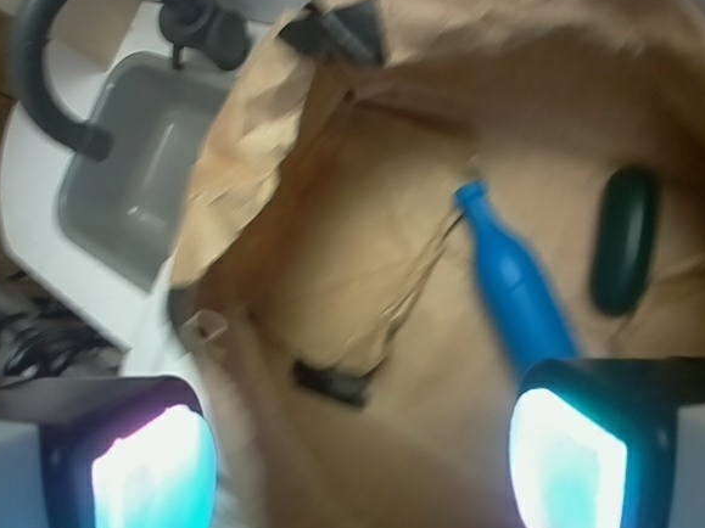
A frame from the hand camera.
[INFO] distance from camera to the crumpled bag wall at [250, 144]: 5.8 in
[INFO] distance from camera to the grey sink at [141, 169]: 13.7 in
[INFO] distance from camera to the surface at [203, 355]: 4.9 in
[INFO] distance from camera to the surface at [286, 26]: 5.6 in
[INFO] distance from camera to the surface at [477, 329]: 8.5 in
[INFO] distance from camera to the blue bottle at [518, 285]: 7.4 in
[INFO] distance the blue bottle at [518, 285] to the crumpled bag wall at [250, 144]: 5.3 in
